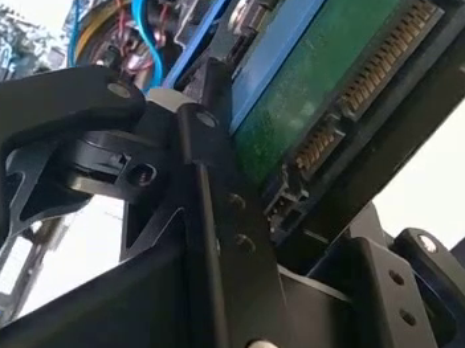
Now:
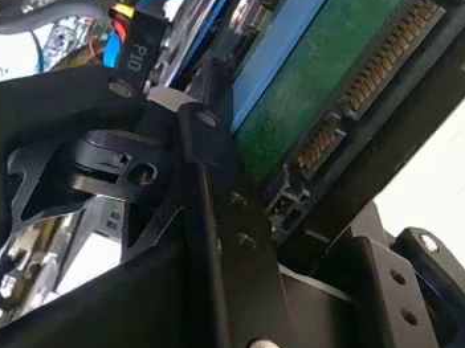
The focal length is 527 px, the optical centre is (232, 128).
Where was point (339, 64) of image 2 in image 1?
on the gripper
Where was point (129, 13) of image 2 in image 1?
out of view
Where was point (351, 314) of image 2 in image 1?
on the gripper
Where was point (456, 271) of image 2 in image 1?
on the gripper
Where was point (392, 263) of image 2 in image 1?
on the gripper
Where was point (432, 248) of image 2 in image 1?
on the gripper
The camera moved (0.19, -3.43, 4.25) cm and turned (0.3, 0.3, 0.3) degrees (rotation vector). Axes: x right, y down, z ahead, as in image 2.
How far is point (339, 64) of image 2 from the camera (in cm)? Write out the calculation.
Match in image 1: it moves with the camera, so can't triangulate
Depth ≈ 10.5 cm
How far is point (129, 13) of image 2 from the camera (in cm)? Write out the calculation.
Match in image 1: out of view, so can't triangulate
Depth ≈ 12.5 cm
